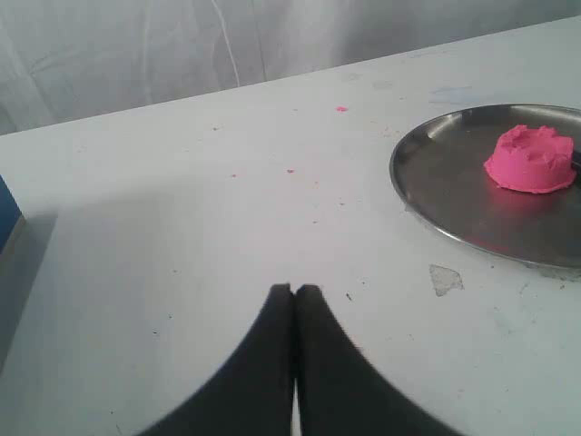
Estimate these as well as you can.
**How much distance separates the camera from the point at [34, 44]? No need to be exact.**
71 cm

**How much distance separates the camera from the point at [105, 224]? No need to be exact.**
45 cm

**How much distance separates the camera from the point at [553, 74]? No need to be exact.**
59 cm

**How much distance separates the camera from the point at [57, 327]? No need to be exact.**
34 cm

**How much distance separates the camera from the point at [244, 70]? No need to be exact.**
78 cm

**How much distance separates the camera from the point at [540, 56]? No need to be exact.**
66 cm

